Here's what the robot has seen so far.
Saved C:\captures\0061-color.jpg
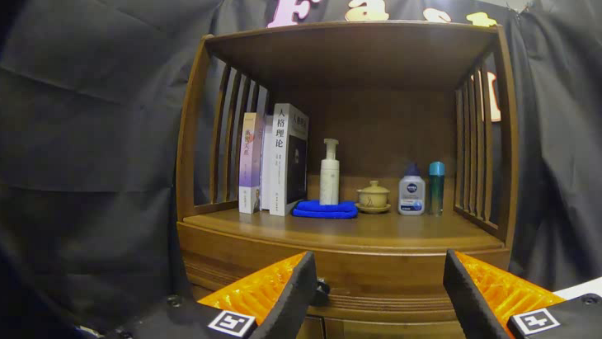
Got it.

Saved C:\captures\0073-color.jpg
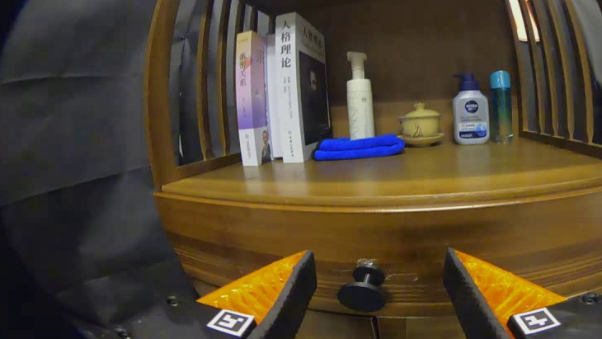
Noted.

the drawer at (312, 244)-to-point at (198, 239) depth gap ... 71 mm
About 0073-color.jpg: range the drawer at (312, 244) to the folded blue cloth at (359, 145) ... 212 mm
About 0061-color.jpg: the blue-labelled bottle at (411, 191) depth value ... 581 mm
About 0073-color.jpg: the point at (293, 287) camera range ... 115 mm
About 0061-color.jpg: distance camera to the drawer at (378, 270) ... 349 mm
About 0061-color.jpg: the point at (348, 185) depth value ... 718 mm
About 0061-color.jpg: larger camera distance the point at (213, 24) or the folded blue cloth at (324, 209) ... the point at (213, 24)
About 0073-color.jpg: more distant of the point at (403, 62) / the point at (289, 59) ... the point at (403, 62)
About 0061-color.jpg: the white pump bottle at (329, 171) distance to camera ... 632 mm
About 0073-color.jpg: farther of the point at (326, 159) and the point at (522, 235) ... the point at (326, 159)
